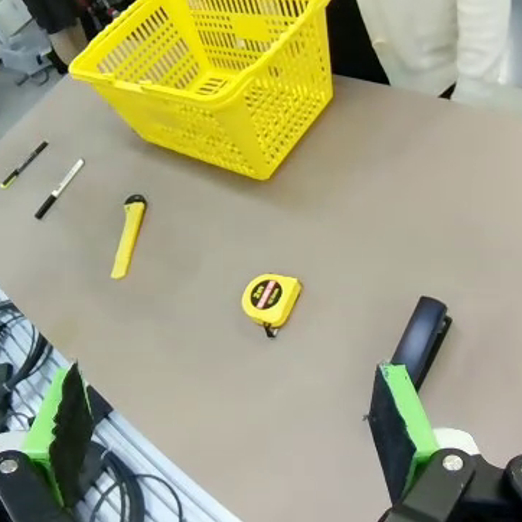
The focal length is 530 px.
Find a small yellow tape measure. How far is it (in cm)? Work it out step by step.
Position in the image: (270, 296)
Edge pixels: (258, 322), (279, 276)
Span in the image = √((279 - 258)² + (322 - 276)²) = 51 px
Physical span ≈ 5.8 cm
Distance = focal length × physical span / span in the image = 530 × 5.8 / 51 = 60.3 cm
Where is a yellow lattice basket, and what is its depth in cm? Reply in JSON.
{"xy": [212, 65], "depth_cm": 91.2}
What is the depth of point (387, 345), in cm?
52.2
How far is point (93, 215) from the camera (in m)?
0.923
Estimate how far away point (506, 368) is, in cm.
44.2
